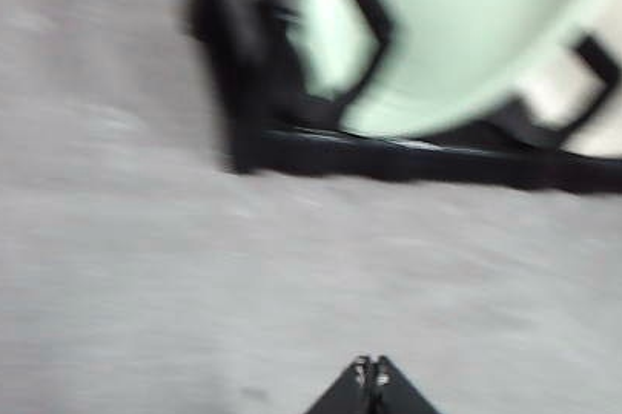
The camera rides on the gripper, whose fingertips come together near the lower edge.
Input: Estimate the left/right move needed to align the gripper with the rack at (483,154).
Output: Right 5.8 cm.
Input: What's the forward offset of the rack at (483,154) from the fingertips along the tool axis?
Output: Approx. 25.5 cm.
